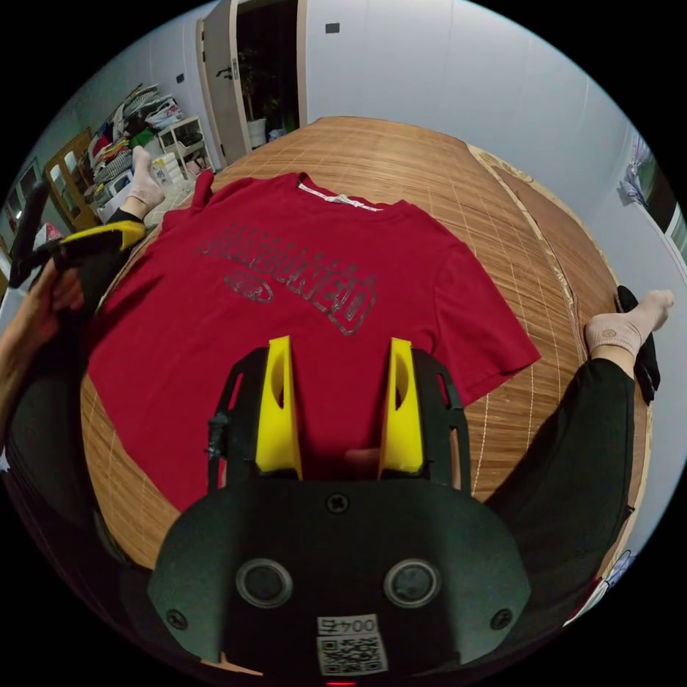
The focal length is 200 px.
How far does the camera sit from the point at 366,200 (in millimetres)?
328

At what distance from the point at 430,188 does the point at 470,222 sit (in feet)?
0.477

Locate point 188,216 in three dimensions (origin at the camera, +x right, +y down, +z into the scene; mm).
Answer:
(-312, -258, 291)

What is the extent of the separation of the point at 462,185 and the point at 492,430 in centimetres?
62.3

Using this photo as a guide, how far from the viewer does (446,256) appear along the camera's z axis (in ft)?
0.872

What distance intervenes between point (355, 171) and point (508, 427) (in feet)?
1.937

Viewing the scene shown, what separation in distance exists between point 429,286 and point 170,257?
1.374 feet

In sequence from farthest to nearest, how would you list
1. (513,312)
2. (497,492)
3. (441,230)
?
(441,230)
(513,312)
(497,492)

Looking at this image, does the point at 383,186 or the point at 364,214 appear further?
the point at 383,186

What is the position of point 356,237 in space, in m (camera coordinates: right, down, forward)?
(0.020, -0.155, 0.276)

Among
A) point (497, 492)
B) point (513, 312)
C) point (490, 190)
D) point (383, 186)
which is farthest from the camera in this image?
point (490, 190)

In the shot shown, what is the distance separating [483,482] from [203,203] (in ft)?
2.107

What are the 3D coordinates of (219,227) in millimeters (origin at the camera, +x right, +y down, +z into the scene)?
(-215, -203, 283)

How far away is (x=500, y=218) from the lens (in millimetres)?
365

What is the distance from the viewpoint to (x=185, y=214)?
29.4cm

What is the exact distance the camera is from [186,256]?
0.258 m

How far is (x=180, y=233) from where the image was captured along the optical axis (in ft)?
0.894

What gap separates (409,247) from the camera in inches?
10.73

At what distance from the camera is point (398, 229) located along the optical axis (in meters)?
0.290

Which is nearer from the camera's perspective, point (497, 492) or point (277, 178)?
point (497, 492)

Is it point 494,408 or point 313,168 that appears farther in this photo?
point 313,168

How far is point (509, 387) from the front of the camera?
203 mm

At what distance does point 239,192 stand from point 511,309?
1.770 feet
